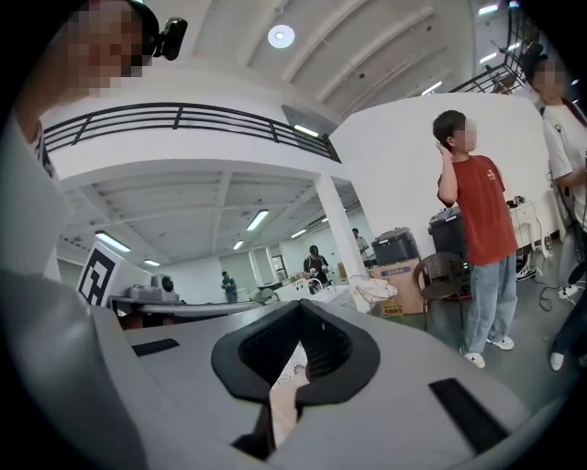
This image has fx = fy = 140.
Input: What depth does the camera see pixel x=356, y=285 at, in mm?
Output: 1297
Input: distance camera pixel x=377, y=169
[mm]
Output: 2181
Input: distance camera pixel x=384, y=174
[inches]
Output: 82.6
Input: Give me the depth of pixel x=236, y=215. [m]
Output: 3.032
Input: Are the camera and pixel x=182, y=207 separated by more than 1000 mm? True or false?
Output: true
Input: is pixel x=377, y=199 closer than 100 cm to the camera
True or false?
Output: false
